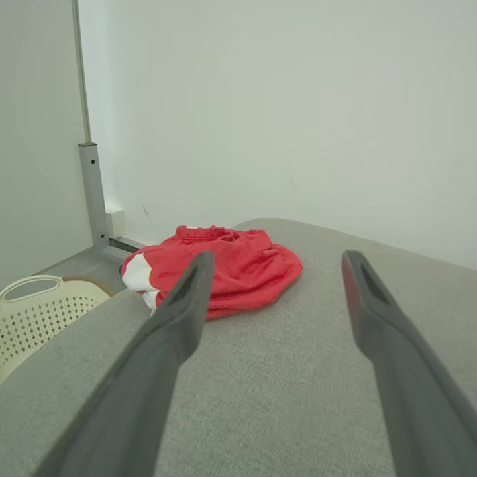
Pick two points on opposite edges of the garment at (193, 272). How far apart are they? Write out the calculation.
Real size ≈ 19.7 cm
Edge pixels: (121, 272), (300, 272)
Apparent size = 300 − 121 = 179 px
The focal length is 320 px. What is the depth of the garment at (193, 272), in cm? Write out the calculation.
Depth = focal length × real size / apparent size = 320 × 19.7 / 179 = 35.2 cm
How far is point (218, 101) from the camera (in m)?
0.75
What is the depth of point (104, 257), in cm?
101.5
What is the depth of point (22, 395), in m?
0.27
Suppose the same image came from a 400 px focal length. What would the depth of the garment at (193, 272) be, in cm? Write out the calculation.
Depth = focal length × real size / apparent size = 400 × 19.7 / 179 = 44.0 cm
